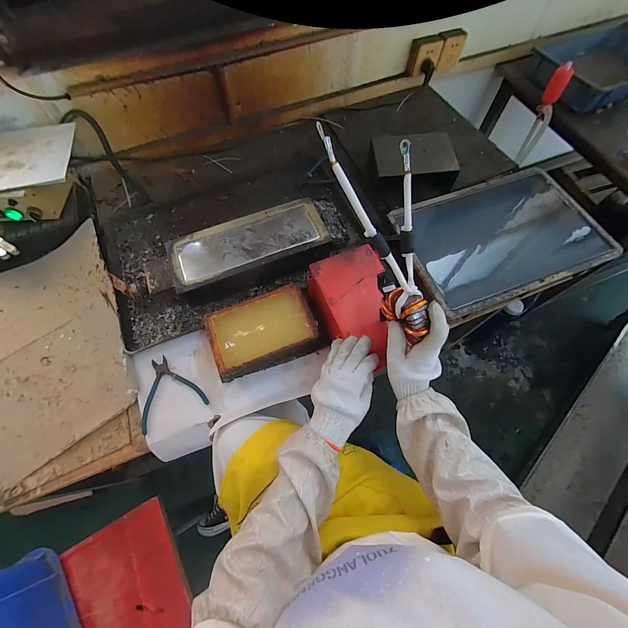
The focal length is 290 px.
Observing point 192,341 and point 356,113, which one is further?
point 356,113

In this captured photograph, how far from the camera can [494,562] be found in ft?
0.999

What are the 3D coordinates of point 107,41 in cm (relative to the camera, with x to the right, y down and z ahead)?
(-47.4, -62.6, 67.0)

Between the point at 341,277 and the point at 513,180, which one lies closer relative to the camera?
the point at 341,277

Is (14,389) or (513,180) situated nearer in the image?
(14,389)

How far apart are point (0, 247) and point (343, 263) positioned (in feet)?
2.638

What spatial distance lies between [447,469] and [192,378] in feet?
1.572

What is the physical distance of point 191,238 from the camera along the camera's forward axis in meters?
0.645

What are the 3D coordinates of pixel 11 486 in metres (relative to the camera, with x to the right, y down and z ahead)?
(-0.569, 0.325, 0.549)

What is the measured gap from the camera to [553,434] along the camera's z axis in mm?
1164

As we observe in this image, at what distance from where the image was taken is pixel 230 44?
0.749m

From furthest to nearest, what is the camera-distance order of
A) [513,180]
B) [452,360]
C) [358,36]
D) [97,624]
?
[452,360]
[358,36]
[513,180]
[97,624]

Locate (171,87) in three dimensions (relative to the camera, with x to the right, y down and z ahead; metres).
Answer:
(-0.382, -0.606, 0.779)

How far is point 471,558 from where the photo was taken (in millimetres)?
338

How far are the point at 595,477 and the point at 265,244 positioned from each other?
4.700 feet

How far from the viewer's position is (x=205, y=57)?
2.467 ft

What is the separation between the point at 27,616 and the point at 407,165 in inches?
33.20

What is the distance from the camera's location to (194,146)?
0.903 meters

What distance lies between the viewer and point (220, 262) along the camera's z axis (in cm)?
61.7

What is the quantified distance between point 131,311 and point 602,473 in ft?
5.398

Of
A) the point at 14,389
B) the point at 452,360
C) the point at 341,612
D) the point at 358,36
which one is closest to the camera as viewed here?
the point at 341,612

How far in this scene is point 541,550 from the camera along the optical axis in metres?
0.264

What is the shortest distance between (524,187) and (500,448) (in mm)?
1098
